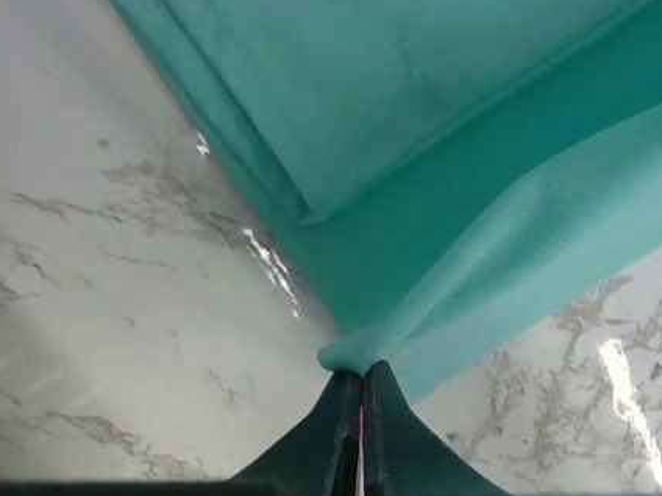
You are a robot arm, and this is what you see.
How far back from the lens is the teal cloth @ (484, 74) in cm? 19.5cm.
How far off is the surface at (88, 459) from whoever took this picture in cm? 23.6cm.
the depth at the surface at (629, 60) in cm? 19.4cm.
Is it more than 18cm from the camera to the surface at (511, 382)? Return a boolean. True
